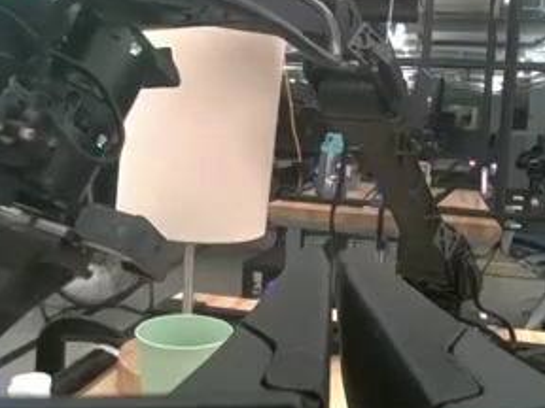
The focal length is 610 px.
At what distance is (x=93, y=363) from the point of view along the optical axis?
678mm

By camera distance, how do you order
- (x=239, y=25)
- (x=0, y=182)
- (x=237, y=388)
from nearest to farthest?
(x=237, y=388), (x=0, y=182), (x=239, y=25)

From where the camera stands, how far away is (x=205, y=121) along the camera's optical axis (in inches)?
22.91

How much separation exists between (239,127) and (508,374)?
543mm

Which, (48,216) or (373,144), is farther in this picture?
(373,144)

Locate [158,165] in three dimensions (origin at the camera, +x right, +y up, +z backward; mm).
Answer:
(-110, 38, -593)

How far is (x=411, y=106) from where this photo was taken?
0.608m

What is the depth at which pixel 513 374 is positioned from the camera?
63 mm

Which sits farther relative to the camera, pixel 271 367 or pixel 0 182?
pixel 0 182

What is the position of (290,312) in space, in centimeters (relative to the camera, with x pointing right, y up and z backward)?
(0.2, -1.4, -7.9)

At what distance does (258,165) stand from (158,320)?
180mm

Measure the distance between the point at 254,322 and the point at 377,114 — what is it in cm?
51.7

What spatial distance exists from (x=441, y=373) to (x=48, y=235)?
0.287 m

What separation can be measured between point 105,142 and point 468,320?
551 mm

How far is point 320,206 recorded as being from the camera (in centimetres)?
217.1

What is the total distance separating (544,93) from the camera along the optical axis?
4.848 metres

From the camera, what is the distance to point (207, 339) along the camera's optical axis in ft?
1.778

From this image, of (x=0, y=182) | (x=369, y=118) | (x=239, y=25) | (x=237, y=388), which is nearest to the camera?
(x=237, y=388)

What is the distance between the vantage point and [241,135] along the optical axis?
1.961 feet

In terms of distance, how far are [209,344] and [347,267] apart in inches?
16.45

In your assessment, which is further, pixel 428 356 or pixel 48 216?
pixel 48 216

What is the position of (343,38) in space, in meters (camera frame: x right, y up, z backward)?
(0.062, 0.146, -0.530)

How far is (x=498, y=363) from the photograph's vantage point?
65 millimetres
